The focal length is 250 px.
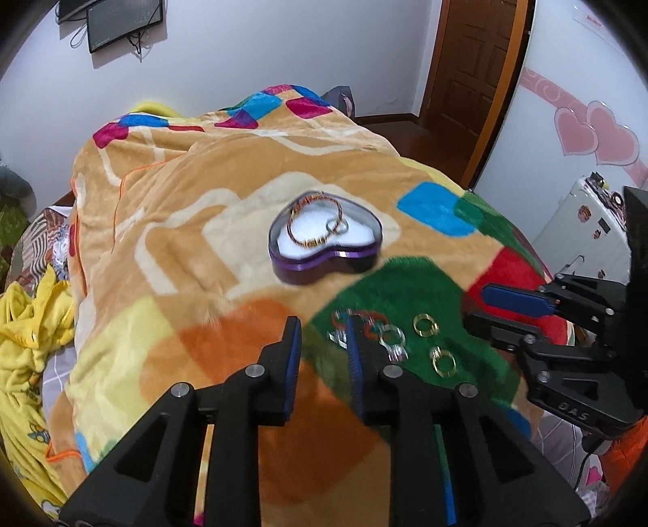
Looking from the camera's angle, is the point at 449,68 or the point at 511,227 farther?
the point at 449,68

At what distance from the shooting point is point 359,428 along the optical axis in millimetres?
133

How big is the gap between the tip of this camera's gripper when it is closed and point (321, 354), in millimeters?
55

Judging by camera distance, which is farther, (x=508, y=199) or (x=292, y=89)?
(x=508, y=199)

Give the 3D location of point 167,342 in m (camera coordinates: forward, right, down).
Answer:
(0.145, -0.111, 0.058)

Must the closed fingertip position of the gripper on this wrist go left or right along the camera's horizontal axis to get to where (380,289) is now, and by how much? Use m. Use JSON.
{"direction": "right", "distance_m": 0.048}

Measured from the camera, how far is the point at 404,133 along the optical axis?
69.73 inches

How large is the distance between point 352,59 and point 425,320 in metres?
1.779

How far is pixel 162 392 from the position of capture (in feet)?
0.374

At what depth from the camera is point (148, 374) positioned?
0.401 ft

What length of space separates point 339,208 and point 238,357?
157 millimetres

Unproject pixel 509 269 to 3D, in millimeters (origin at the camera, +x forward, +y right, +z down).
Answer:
(219, 203, 9)

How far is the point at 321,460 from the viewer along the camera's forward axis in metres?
0.112

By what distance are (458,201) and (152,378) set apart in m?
0.386

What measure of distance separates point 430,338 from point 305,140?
1.097ft

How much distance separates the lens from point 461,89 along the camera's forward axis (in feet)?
4.376

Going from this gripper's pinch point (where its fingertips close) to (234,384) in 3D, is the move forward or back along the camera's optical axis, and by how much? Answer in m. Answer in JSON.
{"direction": "back", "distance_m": 0.062}

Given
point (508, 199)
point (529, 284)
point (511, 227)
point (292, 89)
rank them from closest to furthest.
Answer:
1. point (529, 284)
2. point (511, 227)
3. point (292, 89)
4. point (508, 199)

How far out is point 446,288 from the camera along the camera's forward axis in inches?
8.23

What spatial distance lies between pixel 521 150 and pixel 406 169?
0.953 metres

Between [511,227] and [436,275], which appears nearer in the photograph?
[436,275]

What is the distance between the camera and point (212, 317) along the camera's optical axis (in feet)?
0.567

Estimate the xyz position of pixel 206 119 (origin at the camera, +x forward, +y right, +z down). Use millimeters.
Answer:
(624, -369, -442)

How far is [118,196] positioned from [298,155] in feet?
1.216

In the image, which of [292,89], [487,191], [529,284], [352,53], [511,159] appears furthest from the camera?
[352,53]

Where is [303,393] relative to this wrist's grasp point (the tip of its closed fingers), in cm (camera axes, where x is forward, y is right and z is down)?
(1.0, -1.3, 4.8)

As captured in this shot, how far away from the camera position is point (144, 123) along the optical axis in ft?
1.426
